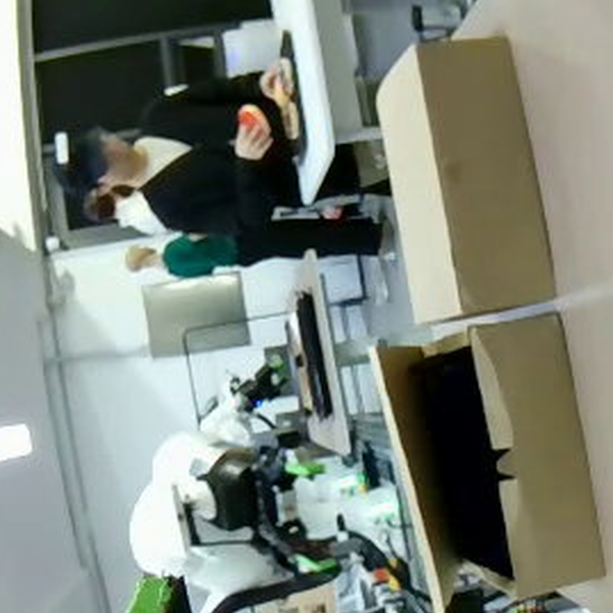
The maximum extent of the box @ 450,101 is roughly 23.8 cm.
